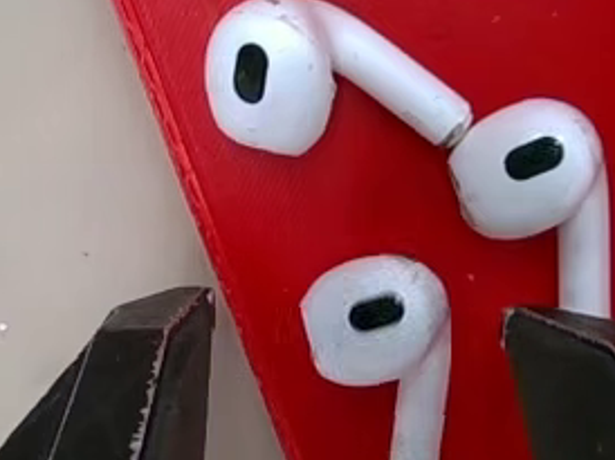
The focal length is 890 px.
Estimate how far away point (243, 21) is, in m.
0.101
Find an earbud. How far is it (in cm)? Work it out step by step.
Position in the image: (375, 315)
Edges: (319, 370), (447, 370)
Span in pixels = 447 - 319 = 128 px
True span ≈ 1.7 cm
Depth = focal length × true span / span in pixels = 890 × 1.7 / 128 = 11.8 cm
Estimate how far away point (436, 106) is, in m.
0.106
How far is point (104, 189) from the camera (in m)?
0.111
